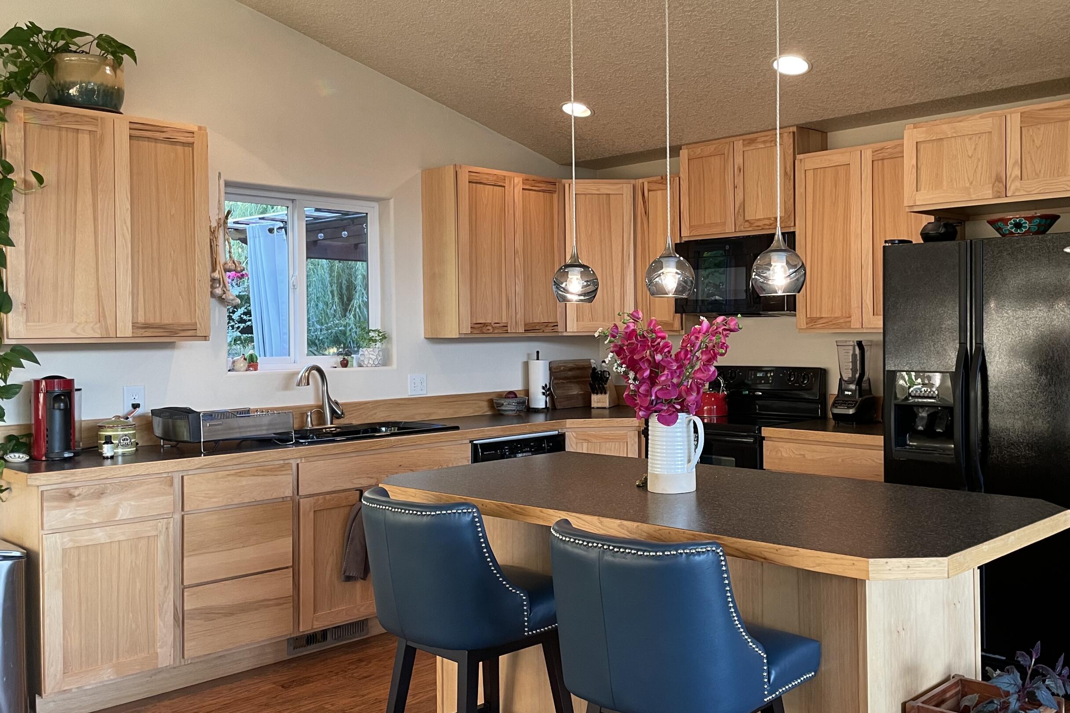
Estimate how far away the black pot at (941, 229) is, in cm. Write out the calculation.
Edge pixels: (919, 231), (959, 230)
Actual size ≈ 16.8 cm
Size in pixels = √((959 − 919)² + (231 − 230)²) = 40 px
Focal length ≈ 990 px
Distance from the camera = focal length × actual size ÷ size in pixels = 990 × 16.8 ÷ 40 = 415.8 cm
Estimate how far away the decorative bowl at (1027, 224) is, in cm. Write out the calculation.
Edge pixels: (986, 222), (1059, 217)
Actual size ≈ 30.5 cm
Size in pixels = √((1059 − 986)² + (222 − 217)²) = 73 px
Distance from the camera = focal length × actual size ÷ size in pixels = 990 × 30.5 ÷ 73 = 413.6 cm
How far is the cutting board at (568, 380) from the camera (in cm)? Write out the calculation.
Edge pixels: (570, 359), (570, 408)
Actual size ≈ 30.3 cm
Size in pixels = 408 − 359 = 49 px
Distance from the camera = focal length × actual size ÷ size in pixels = 990 × 30.3 ÷ 49 = 612.2 cm
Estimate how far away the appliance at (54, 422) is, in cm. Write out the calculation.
Edge pixels: (54, 375), (54, 459)
Actual size ≈ 32.8 cm
Size in pixels = 459 − 375 = 84 px
Distance from the camera = focal length × actual size ÷ size in pixels = 990 × 32.8 ÷ 84 = 386.6 cm
